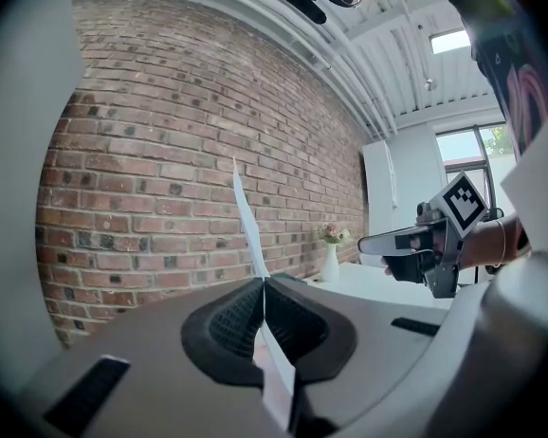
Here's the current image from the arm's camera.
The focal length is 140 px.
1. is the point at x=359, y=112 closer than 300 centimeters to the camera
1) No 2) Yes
2
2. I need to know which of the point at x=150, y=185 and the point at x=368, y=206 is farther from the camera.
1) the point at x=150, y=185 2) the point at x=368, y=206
2
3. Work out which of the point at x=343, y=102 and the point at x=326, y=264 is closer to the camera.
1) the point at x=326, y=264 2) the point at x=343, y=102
1
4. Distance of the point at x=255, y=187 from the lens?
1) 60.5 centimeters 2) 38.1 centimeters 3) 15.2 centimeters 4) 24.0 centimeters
1
